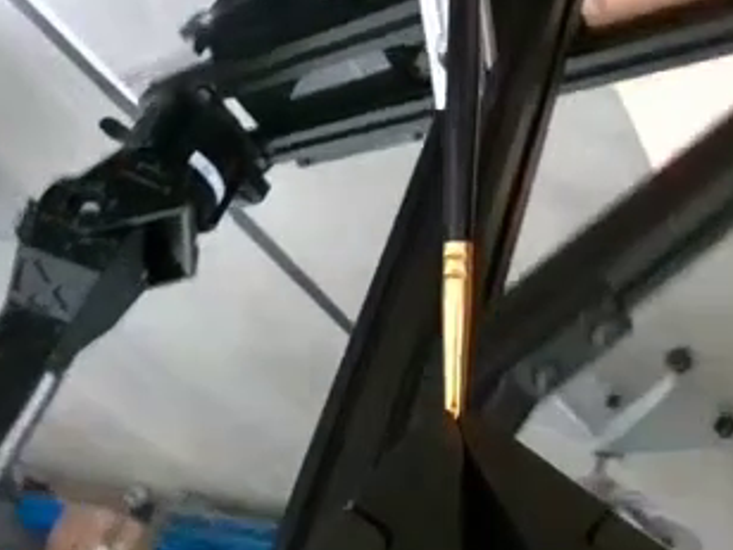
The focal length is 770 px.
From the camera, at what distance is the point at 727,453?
7.912ft

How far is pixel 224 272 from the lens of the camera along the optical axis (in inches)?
101.49

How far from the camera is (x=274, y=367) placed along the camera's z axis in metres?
3.088

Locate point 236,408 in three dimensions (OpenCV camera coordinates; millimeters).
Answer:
(-600, 623, 3599)

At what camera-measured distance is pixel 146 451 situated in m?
4.724

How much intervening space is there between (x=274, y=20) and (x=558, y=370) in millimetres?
308

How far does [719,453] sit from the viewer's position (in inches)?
95.40

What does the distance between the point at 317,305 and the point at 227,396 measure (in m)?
1.172

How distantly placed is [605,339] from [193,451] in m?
4.444

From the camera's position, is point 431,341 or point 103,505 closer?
point 431,341

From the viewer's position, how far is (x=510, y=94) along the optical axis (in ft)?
0.953

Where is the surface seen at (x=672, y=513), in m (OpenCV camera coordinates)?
(1.183, 0.920, 2.908)

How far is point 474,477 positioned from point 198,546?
5600mm

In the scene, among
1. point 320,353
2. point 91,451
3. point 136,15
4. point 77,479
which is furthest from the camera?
point 77,479

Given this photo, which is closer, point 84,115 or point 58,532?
point 84,115

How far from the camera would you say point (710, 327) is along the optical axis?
1.925 m

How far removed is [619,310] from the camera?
0.213 m
